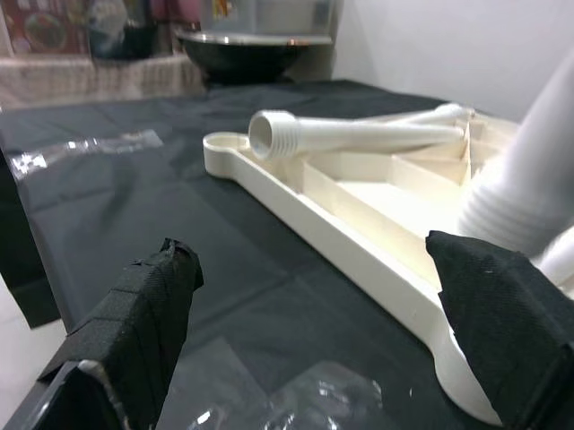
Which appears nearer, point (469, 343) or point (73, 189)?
point (469, 343)

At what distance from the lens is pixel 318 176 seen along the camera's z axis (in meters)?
0.375

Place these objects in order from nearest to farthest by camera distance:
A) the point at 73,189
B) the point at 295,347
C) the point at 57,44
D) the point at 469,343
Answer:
the point at 469,343 → the point at 295,347 → the point at 73,189 → the point at 57,44

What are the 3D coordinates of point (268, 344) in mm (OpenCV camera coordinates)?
(-15, 80, 218)

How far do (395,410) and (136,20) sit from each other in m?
1.155

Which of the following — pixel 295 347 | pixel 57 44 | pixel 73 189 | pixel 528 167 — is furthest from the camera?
pixel 57 44

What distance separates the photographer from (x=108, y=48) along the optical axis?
97.2 cm

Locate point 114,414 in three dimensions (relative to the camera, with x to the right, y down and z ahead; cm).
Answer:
(-3.1, 3.5, 6.2)

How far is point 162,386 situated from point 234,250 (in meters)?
0.220

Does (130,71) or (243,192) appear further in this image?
(130,71)

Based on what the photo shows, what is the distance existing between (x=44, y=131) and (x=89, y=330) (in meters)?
0.527

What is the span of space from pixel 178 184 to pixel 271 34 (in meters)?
0.640

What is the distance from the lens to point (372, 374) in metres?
0.204

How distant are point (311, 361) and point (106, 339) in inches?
6.51

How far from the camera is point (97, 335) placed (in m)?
0.062

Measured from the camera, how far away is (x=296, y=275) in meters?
0.275

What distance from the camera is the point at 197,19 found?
102.6 centimetres

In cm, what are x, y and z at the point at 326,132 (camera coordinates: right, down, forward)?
(3.5, -8.4, 38.8)

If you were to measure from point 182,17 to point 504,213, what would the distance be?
1195mm

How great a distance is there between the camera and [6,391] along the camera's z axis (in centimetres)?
85.6

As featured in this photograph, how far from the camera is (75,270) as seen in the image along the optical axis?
10.39 inches

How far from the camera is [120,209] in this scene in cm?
33.3

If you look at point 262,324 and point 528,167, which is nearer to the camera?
point 528,167
